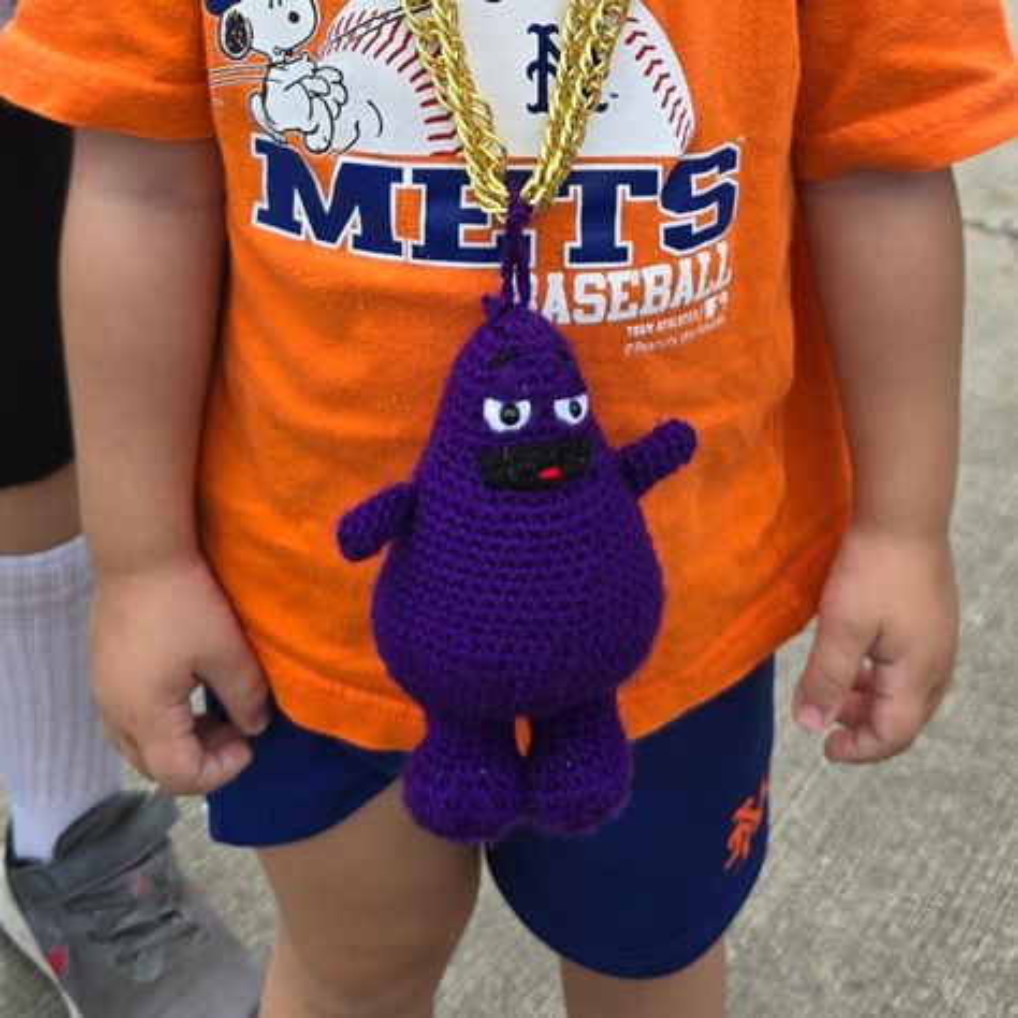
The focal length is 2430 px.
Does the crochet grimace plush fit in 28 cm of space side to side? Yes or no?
Yes.
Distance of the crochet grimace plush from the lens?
The crochet grimace plush sits about 93.2 cm away.
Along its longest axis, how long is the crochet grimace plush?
I make the crochet grimace plush about 23.8 cm.
